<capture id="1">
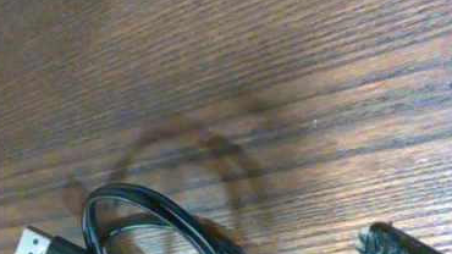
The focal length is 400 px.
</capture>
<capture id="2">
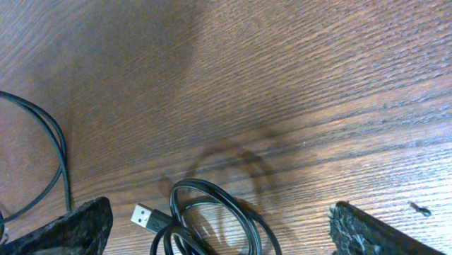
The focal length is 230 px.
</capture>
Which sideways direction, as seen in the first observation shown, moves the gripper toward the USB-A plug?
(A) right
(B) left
B
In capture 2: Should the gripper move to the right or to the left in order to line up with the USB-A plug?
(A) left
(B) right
A
